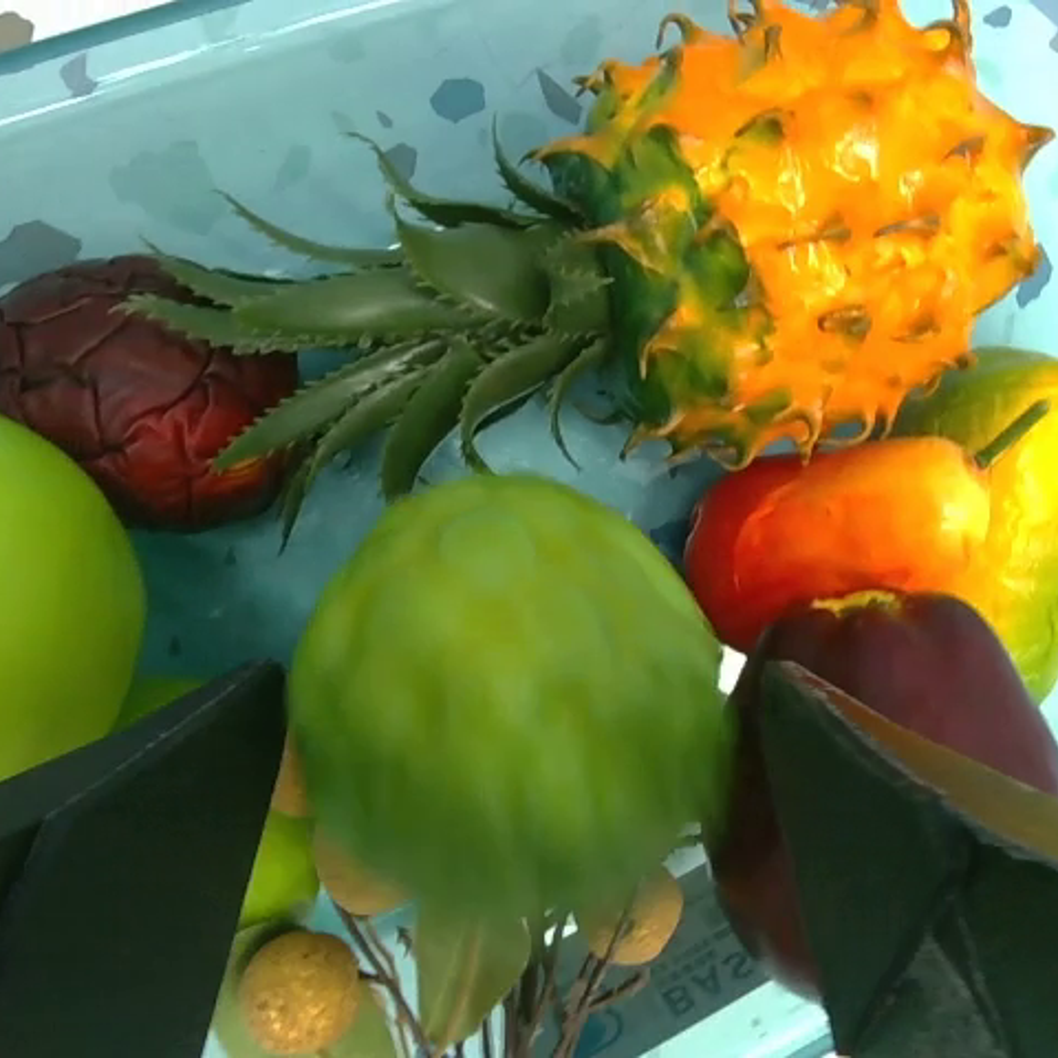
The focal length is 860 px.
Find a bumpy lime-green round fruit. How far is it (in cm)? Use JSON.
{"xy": [505, 715], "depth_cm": 12.0}
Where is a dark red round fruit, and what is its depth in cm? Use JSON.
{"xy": [144, 402], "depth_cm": 17.5}
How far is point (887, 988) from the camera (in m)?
0.093
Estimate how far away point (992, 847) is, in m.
0.071
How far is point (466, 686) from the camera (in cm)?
12.0
